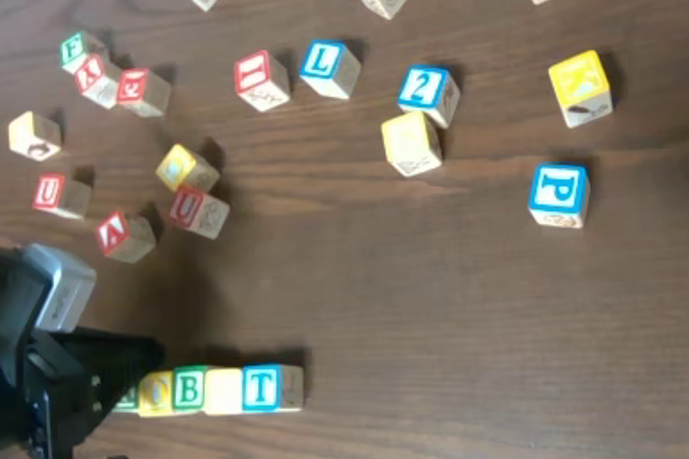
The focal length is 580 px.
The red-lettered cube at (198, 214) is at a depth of 44.0 cm.
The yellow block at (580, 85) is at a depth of 35.2 cm.
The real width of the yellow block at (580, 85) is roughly 2.9 cm.
